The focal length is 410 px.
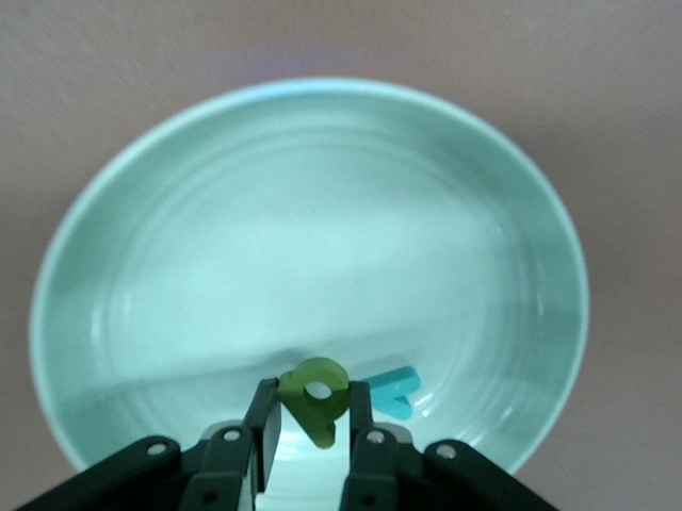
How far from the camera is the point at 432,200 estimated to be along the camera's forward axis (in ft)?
0.510

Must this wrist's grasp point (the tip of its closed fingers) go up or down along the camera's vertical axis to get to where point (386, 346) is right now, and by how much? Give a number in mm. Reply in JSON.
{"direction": "up", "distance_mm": 21}

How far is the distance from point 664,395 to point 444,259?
15.0cm

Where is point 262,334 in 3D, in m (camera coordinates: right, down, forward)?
(-0.033, 0.032, 0.168)

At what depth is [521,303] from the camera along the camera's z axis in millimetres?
170

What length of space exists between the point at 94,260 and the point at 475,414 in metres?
0.169

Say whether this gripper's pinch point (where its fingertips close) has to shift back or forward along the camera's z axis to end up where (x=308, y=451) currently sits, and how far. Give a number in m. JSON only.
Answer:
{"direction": "forward", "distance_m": 0.028}

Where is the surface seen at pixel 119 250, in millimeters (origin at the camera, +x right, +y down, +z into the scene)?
(-77, -2, 140)

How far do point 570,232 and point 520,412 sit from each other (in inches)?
3.36

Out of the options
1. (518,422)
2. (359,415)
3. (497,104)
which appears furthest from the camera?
(518,422)

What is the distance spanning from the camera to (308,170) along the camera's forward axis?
147mm

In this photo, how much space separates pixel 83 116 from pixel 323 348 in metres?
0.122

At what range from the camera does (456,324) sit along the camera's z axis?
6.97 inches

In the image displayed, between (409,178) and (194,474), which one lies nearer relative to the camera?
(194,474)

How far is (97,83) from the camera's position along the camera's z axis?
13.5cm

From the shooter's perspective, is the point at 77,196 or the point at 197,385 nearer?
the point at 77,196

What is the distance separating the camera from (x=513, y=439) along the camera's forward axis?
0.600 feet

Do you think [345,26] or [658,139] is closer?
[345,26]

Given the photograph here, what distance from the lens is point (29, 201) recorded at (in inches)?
5.69

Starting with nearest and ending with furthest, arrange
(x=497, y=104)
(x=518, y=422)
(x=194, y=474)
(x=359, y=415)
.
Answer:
1. (x=194, y=474)
2. (x=359, y=415)
3. (x=497, y=104)
4. (x=518, y=422)

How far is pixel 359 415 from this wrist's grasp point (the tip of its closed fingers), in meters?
0.037

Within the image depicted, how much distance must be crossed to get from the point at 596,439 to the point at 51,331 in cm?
25.3

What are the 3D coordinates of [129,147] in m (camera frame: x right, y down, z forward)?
(-0.075, -0.038, 0.142)

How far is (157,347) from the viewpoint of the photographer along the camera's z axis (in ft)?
0.531

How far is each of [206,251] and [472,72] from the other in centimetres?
11.7

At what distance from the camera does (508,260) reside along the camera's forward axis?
0.164m

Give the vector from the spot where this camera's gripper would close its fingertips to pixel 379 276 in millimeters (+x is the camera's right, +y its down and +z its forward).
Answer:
(25, -52, 2)
